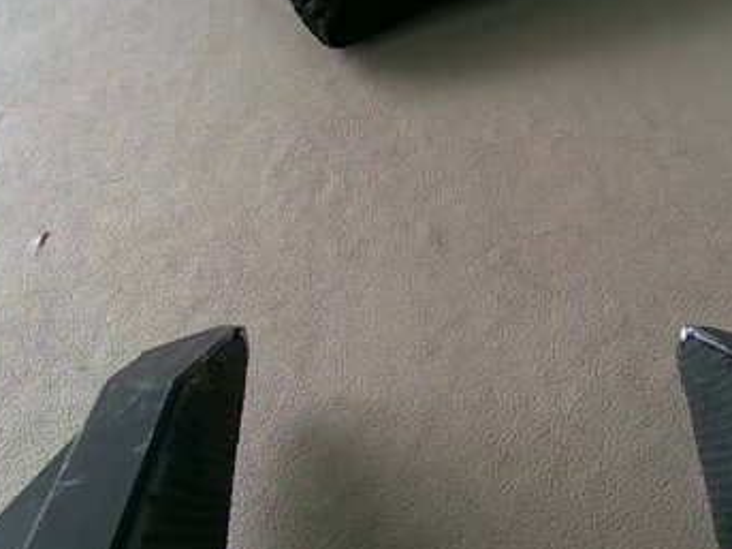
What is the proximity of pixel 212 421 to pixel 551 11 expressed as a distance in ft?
0.363

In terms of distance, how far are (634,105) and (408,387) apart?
0.220 feet

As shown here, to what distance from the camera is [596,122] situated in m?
0.143

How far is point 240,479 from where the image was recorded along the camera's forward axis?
10.7 centimetres

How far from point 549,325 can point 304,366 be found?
35mm

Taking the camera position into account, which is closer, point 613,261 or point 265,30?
point 613,261

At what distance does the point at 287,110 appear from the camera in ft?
0.490

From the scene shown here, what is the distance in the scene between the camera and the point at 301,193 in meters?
0.138

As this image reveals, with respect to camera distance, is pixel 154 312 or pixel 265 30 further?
pixel 265 30

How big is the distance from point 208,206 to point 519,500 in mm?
68

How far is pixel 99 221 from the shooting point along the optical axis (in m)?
0.137

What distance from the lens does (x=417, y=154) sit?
0.463 feet

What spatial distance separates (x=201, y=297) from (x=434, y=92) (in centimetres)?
5.6

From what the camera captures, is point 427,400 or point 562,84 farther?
point 562,84

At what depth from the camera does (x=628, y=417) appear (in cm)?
10.9

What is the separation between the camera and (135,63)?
6.31 inches

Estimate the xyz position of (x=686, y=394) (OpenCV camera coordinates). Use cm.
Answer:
(3.9, 1.5, 10.2)

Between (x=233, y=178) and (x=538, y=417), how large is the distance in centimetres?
6.4

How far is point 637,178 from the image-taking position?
135 mm

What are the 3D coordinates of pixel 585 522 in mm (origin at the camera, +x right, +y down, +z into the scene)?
(27, 30, 101)

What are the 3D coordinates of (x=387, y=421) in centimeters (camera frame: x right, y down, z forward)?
(0.3, 2.0, 11.2)
